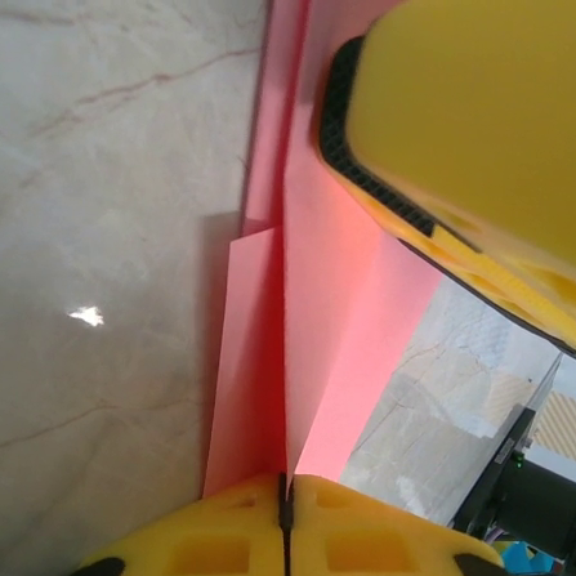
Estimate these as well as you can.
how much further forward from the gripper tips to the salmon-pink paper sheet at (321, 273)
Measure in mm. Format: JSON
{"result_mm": 11}
